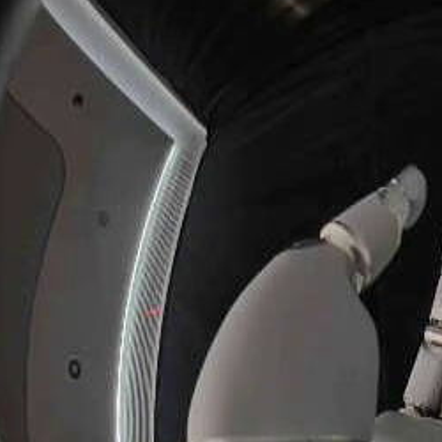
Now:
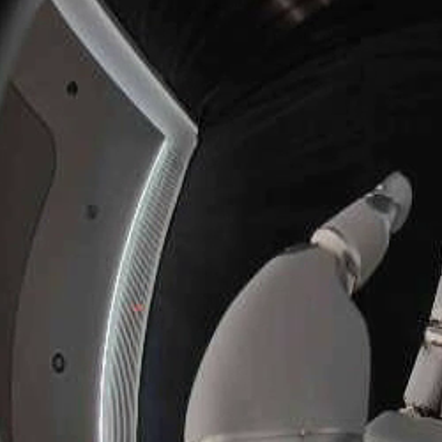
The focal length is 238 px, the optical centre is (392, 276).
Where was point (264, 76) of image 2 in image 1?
[270, 74]
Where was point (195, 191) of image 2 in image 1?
[206, 193]
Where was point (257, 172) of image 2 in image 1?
[266, 171]
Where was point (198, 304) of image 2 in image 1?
[212, 305]
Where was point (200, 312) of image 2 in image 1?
[214, 312]
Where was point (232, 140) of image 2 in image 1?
[241, 140]
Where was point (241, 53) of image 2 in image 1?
[246, 53]
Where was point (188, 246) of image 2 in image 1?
[200, 247]
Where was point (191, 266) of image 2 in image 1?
[204, 267]
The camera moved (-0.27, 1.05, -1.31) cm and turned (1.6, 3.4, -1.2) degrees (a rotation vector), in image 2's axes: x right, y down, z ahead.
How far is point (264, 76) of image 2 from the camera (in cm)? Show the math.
In image 1: (270, 74)
Lens distortion: too large to triangulate
Depth ≈ 114.6 cm
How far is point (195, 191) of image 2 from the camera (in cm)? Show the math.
In image 1: (206, 193)
Lens distortion: too large to triangulate
Depth ≈ 111.7 cm
